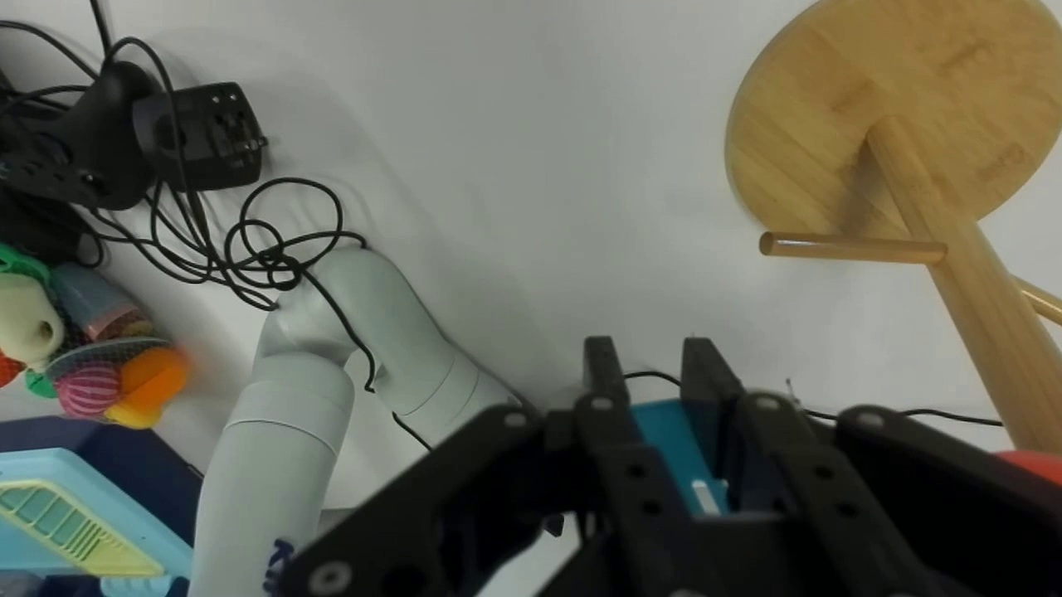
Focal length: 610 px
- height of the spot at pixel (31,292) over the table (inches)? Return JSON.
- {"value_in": 2}
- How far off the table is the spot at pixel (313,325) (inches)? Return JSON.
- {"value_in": 3}
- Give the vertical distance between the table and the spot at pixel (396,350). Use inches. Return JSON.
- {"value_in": 2}
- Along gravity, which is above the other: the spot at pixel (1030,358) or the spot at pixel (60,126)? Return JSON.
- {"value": "spot at pixel (1030,358)"}
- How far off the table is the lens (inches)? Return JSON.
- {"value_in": 14}
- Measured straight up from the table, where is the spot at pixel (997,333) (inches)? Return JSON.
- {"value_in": 7}
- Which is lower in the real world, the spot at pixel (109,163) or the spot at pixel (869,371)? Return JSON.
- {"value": "spot at pixel (869,371)"}
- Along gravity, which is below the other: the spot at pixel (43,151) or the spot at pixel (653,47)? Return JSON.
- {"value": "spot at pixel (653,47)"}
